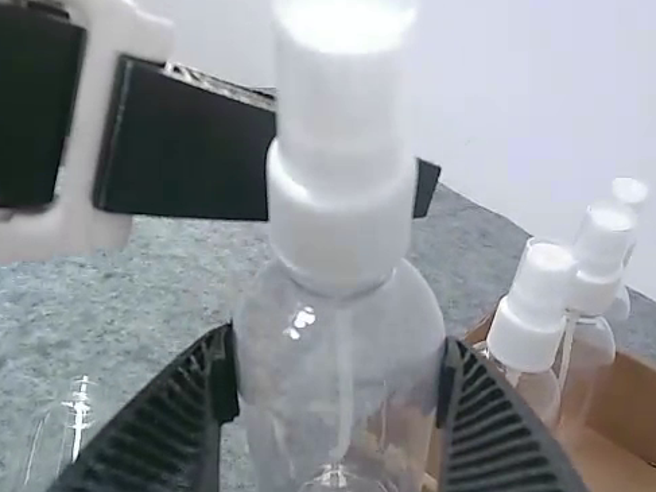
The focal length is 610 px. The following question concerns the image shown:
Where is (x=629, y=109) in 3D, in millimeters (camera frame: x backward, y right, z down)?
(-445, 225, -102)

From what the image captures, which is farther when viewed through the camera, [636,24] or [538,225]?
[538,225]

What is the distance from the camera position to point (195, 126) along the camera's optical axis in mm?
94

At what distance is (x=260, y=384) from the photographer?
0.118 m

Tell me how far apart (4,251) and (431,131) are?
0.527 meters

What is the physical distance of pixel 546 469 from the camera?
87 mm

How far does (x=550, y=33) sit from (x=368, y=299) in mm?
444

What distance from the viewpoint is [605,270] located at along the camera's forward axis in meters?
0.223

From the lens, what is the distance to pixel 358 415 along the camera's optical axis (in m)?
0.117

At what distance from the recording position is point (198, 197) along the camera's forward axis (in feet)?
0.327

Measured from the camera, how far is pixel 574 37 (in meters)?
0.462

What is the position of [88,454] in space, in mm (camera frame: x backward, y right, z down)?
(-90, -34, 30)

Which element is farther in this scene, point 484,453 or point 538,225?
point 538,225

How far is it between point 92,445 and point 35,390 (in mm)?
227

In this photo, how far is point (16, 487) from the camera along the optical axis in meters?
0.249

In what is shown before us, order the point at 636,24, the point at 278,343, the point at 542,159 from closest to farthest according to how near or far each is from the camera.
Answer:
the point at 278,343, the point at 636,24, the point at 542,159

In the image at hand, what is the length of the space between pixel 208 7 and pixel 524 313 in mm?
732

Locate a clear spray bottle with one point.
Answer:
(336, 345)
